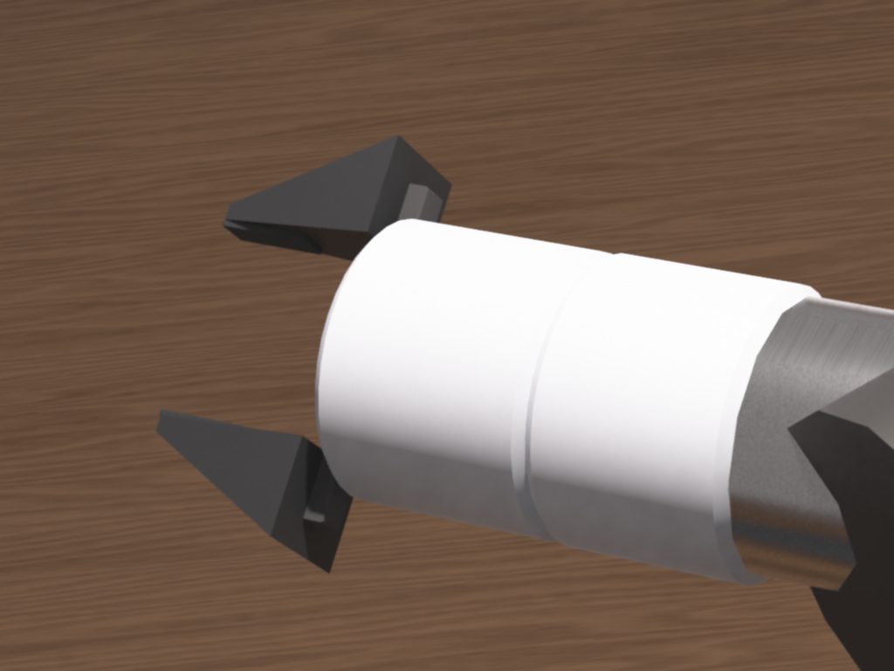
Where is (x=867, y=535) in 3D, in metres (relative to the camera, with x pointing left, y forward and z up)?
(-0.097, 0.800, -0.046)

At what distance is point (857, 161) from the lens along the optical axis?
100.99 inches

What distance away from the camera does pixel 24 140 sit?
2.68 m

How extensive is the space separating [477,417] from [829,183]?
68.12 inches

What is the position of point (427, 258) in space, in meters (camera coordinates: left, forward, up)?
(0.005, 0.868, 0.019)

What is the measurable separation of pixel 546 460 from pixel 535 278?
47mm

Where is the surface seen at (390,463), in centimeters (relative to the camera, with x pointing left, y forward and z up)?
(1.4, 86.6, -3.2)

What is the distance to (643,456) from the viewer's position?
82.5 cm

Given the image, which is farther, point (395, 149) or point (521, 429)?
point (395, 149)

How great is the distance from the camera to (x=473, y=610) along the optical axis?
7.464 ft

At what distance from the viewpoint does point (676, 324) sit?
83.1 centimetres

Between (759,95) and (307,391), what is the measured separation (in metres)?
0.44

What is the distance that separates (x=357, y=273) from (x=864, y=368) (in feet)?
0.45

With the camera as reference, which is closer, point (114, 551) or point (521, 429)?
point (521, 429)

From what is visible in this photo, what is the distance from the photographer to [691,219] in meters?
2.54

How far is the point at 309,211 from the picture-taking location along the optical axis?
909 mm

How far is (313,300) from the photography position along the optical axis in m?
2.51

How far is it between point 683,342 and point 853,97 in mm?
1819

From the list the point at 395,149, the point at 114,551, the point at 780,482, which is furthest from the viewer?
the point at 114,551

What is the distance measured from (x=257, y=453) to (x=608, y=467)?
0.343 feet

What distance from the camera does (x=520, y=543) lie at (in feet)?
7.59

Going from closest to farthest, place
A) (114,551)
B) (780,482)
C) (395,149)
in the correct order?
1. (780,482)
2. (395,149)
3. (114,551)

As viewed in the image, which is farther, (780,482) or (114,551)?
(114,551)
